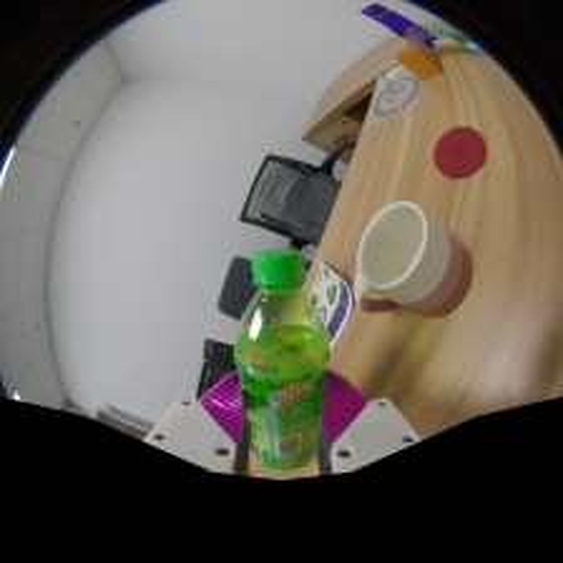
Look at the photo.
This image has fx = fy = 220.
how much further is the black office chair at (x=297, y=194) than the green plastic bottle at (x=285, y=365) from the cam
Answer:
33.5 in
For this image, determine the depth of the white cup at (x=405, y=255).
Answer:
7.1 in
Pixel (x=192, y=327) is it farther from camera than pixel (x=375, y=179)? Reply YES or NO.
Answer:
YES
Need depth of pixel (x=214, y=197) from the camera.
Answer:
55.6 in
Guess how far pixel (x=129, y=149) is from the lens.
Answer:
44.3 in
